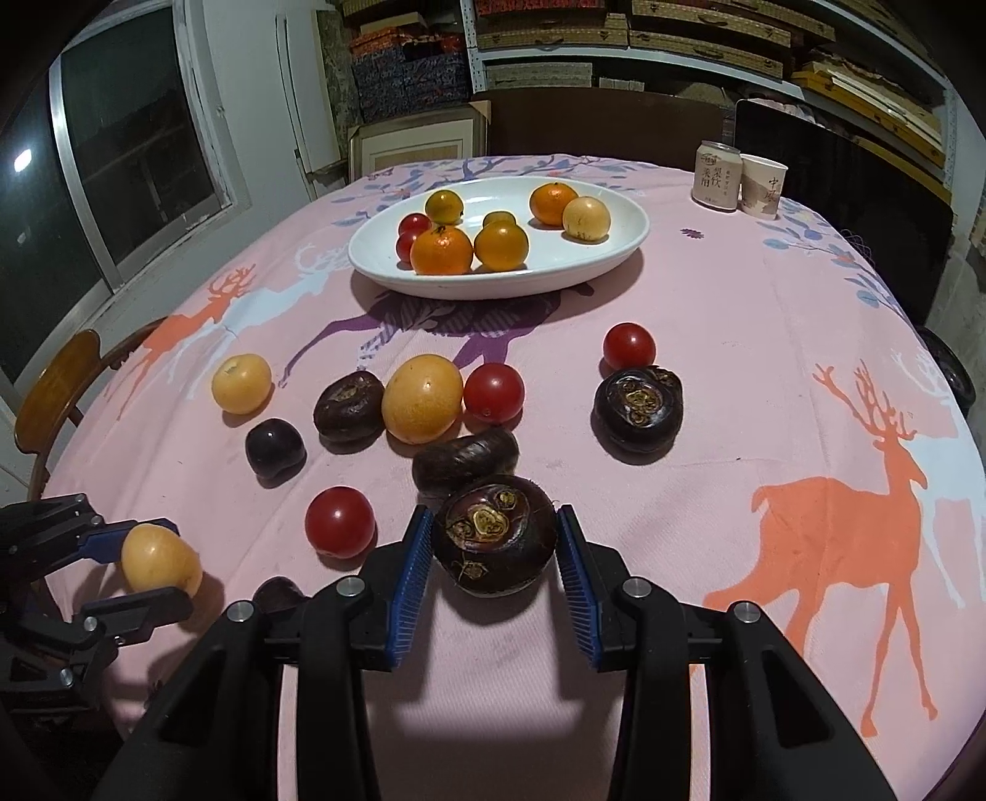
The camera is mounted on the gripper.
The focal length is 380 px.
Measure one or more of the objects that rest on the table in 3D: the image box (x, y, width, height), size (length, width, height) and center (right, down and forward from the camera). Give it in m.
- dark brown oblong fruit: [313, 370, 71, 74]; [0.040, 0.033, 0.020]; [-0.072, 0.007, 0.188] m

